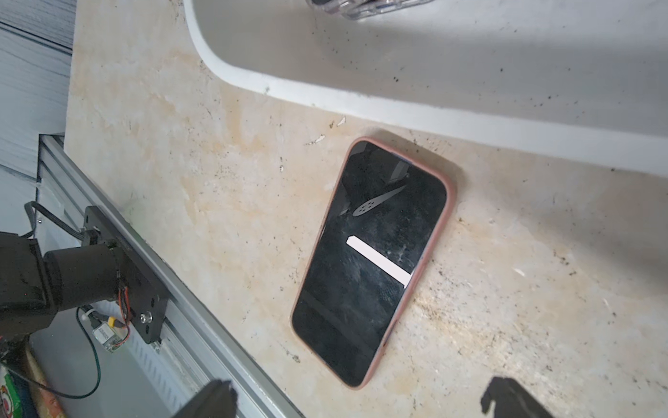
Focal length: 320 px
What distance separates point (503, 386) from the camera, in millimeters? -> Maybe 83 mm.
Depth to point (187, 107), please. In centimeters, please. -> Maybe 32.0 cm.
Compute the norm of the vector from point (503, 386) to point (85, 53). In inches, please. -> Around 22.4 in, point to point.
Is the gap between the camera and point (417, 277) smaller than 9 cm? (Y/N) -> N
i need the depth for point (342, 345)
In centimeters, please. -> Roughly 22.0 cm.
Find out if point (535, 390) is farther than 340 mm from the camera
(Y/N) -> N
